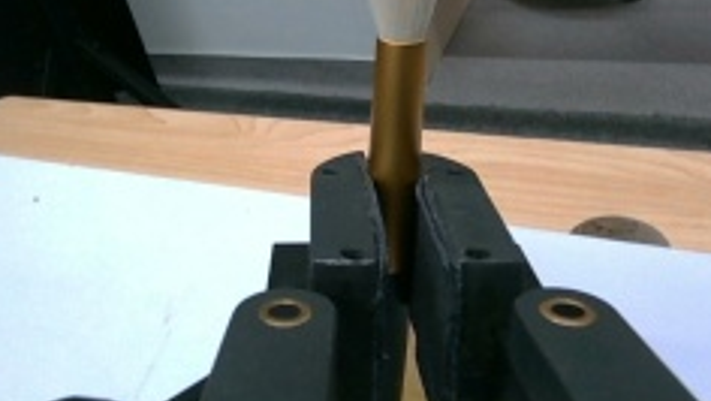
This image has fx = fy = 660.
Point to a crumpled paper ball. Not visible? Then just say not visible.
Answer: not visible
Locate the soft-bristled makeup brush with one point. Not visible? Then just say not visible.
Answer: (396,34)
